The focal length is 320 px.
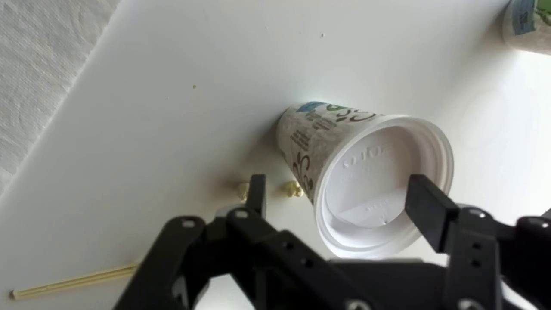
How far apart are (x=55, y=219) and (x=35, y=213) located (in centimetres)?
1.3

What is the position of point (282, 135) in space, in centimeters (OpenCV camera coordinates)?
(0.4, -1.7, 25.9)

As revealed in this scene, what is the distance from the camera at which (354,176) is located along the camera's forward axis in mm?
189

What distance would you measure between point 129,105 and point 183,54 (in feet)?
0.178

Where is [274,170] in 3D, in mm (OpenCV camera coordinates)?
(-3, 14, 291)

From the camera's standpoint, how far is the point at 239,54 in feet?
0.800

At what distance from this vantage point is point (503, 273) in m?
0.116

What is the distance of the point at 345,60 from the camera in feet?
0.906

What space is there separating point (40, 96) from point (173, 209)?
12.5 centimetres

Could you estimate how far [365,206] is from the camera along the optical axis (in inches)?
7.83

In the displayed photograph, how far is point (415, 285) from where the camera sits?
0.086 m

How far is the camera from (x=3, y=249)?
0.775 feet

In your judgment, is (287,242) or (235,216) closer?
(287,242)

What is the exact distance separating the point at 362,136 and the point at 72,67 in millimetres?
193

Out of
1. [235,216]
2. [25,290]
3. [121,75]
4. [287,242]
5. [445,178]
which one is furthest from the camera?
[25,290]

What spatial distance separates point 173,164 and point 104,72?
0.271ft

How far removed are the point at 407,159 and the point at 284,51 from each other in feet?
0.421

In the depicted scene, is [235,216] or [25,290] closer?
[235,216]

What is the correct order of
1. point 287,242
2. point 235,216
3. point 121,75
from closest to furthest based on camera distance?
point 287,242
point 235,216
point 121,75

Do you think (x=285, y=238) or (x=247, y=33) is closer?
(x=285, y=238)

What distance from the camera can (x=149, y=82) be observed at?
229 millimetres

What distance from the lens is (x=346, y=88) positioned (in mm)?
286

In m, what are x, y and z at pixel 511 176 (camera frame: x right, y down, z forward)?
(0.308, 0.027, 0.417)
